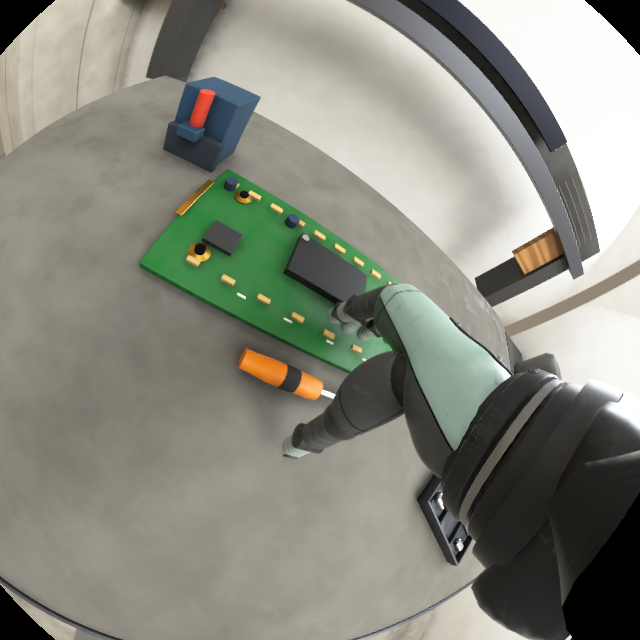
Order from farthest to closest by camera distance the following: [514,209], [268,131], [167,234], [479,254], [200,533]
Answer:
[479,254], [514,209], [268,131], [167,234], [200,533]

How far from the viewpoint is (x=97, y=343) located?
0.127 metres

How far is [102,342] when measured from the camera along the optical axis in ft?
0.424

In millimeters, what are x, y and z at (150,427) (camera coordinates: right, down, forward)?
(-114, 72, 131)

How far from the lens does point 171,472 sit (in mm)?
126

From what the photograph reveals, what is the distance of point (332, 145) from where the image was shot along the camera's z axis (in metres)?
1.071

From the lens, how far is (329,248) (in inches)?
11.02

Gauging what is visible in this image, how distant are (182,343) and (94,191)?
0.607 feet

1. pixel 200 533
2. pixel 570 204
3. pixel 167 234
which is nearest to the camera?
pixel 200 533

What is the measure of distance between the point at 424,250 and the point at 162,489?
524 millimetres

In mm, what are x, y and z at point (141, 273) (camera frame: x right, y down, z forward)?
(-142, -37, 162)

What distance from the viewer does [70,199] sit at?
131 millimetres

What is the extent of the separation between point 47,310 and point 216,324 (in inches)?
5.72

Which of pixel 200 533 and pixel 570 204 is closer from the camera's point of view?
pixel 200 533

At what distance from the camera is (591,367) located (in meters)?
0.985

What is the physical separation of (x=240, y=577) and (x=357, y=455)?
154 mm

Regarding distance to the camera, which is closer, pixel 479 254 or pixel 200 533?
pixel 200 533

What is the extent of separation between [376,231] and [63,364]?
41.4 centimetres

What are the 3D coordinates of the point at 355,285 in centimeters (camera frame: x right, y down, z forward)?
(3.8, -3.7, 26.5)

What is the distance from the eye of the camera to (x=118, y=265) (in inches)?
5.96

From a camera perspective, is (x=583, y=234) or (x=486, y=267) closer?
(x=583, y=234)

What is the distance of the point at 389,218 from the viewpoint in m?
0.420

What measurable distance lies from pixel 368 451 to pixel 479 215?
149.3 cm
